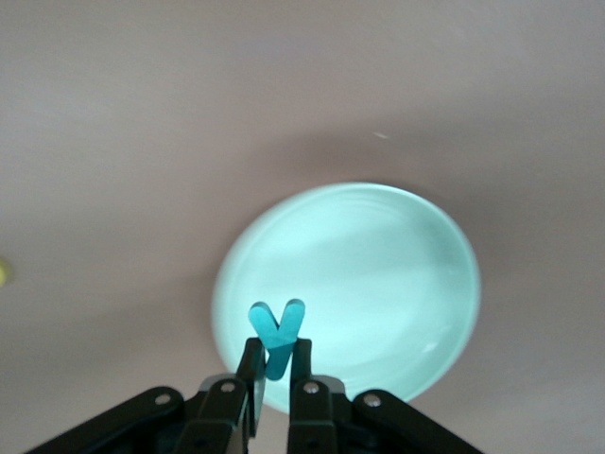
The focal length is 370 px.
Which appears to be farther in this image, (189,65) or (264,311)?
(189,65)

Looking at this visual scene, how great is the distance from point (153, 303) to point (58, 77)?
0.555ft

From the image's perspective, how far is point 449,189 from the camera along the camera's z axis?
283mm

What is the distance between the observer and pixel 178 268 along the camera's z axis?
27.9 cm

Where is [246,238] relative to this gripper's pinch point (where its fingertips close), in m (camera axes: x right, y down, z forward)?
(-0.033, -0.052, 0.111)

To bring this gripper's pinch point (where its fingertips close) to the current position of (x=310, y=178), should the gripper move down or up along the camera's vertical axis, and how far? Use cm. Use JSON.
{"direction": "up", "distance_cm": 9.7}

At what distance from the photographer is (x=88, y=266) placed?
271mm

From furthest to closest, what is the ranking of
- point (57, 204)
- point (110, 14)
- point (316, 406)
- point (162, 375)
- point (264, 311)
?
point (162, 375) → point (57, 204) → point (110, 14) → point (264, 311) → point (316, 406)

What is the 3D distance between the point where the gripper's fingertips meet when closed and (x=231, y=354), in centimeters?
14.9

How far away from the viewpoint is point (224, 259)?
0.280 meters

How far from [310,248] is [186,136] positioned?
119mm

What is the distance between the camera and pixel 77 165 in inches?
9.84

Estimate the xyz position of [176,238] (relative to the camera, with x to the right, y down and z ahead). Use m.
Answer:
(-0.096, 0.008, 0.272)

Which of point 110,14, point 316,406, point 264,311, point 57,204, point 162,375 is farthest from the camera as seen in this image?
point 162,375

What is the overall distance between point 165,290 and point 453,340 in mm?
236

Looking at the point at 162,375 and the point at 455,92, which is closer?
the point at 455,92

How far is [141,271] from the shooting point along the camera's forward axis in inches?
10.89

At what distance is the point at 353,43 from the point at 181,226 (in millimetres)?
176

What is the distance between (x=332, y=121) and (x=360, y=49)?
5.1 centimetres

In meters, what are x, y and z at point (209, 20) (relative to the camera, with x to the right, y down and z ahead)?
(-0.061, -0.134, 0.233)

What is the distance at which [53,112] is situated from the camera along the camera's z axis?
239 mm

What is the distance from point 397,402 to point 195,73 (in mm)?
227

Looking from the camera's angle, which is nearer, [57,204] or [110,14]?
[110,14]

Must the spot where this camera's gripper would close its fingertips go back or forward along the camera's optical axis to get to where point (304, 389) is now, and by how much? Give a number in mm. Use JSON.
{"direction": "back", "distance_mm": 47}

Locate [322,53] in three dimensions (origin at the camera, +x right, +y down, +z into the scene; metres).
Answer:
(0.012, -0.118, 0.246)

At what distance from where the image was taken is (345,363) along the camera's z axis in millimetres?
314

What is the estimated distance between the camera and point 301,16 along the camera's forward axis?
23.8 centimetres
